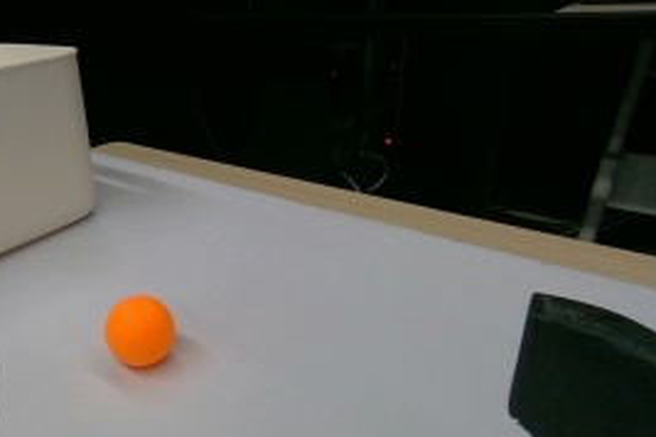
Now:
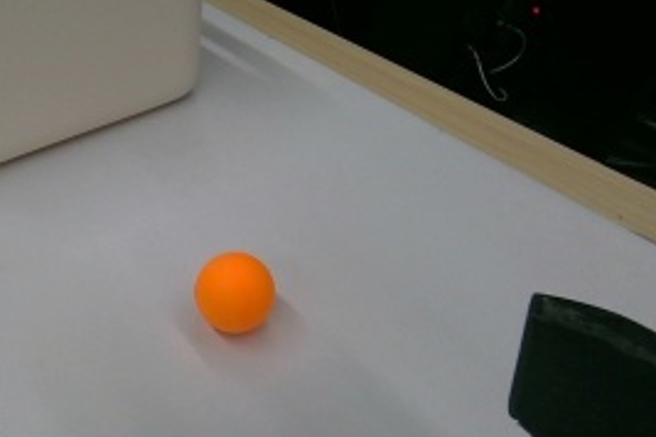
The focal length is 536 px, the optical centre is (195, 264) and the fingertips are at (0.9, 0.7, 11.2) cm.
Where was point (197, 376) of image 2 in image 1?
[117, 407]
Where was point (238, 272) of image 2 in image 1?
[142, 310]
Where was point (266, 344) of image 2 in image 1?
[176, 371]
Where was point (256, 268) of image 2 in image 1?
[158, 307]
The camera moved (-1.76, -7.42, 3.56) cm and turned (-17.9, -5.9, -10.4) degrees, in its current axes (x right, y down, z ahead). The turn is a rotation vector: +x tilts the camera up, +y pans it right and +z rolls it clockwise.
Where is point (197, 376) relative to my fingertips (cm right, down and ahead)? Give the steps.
Match in image 1: (117, 407)
Lens distortion: small
Corrected for the turn = (117, 407) rotated by (17.9, 5.9, 10.4) degrees = (166, 226)
Disparity in y = 226 − 376 = -150 px
Pixels from centre = 226 − 264 = -38 px
Depth = (focal length × move down − pixels from centre × move ahead) / disparity = (536 × (-7.42) − (-38) × 3.56) / (-150) = (-3977.12 − (-135.28)) / (-150) = -3841.84 / (-150) = 25.6 cm
Right of the camera = (x − centre x) × depth / focal length = (197 − 195) × 25.6 / 536 = 0.1 cm
Down from the camera = (y − centre y) × depth / focal length = (376 − 264) × 25.6 / 536 = 5.3 cm
Offset = (right, down, depth) − fingertips = (0.1, 5.3, 25.6) − (0.9, 0.7, 11.2) = (-0.8, 4.6, 14.4) cm
Between the fingers? no
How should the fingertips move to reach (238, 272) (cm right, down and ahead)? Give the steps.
Match in image 1: (142, 310)
Lens distortion: small
Corrected for the turn = (142, 310) rotated by (17.9, 5.9, 10.4) degrees = (205, 136)
Disparity in y = 136 − 272 = -136 px
Pixels from centre = 136 − 264 = -128 px
Depth = (focal length × move down − pixels from centre × move ahead) / disparity = (536 × (-7.42) − (-128) × 3.56) / (-136) = (-3977.12 − (-455.68)) / (-136) = -3521.44 / (-136) = 25.9 cm
Right of the camera = (x − centre x) × depth / focal length = (238 − 195) × 25.9 / 536 = 2.1 cm
Down from the camera = (y − centre y) × depth / focal length = (272 − 264) × 25.9 / 536 = 0.4 cm
Offset = (right, down, depth) − fingertips = (2.1, 0.4, 25.9) − (0.9, 0.7, 11.2) = (1.2, -0.3, 14.7) cm
Between the fingers? no
